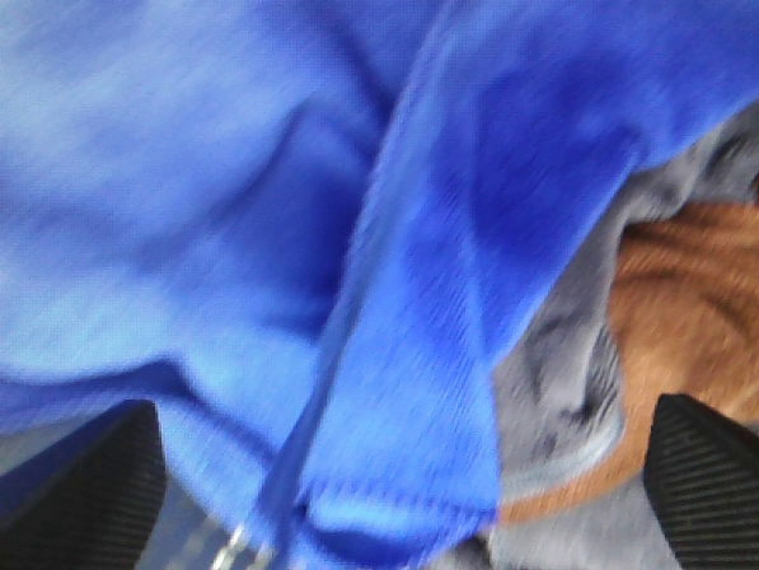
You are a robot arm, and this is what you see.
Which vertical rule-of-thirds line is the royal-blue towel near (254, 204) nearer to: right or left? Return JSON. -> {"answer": "left"}
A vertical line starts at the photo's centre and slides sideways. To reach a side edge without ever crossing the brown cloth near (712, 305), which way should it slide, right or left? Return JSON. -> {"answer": "left"}
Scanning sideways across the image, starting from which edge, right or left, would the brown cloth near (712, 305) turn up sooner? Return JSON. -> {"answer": "right"}
